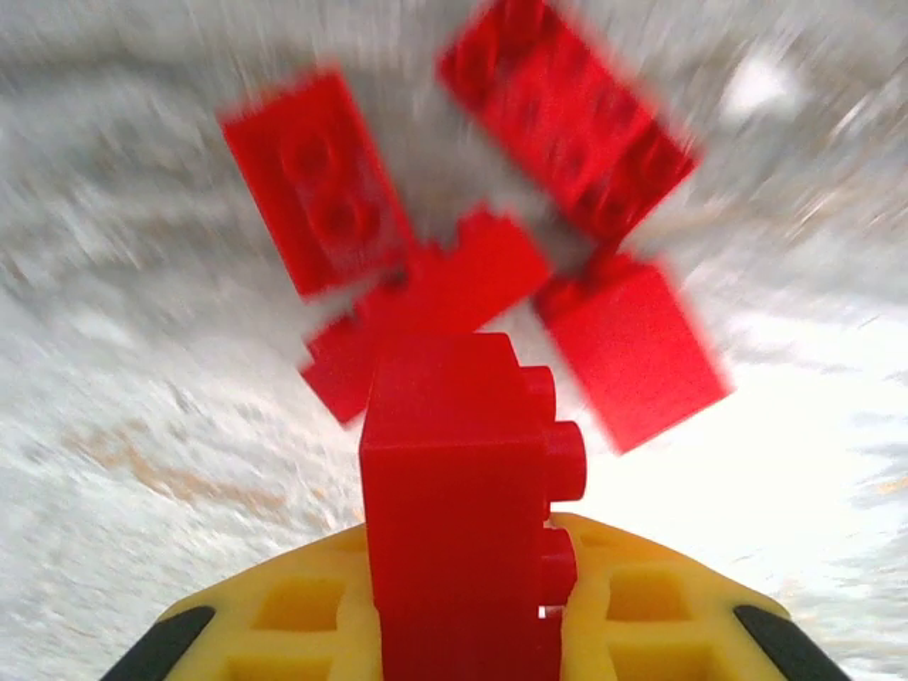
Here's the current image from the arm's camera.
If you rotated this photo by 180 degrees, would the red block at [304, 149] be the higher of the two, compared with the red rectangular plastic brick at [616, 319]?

no

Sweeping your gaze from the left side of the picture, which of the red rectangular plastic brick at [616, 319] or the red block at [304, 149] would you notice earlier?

the red block

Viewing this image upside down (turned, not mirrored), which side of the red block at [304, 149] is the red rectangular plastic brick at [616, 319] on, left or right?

left

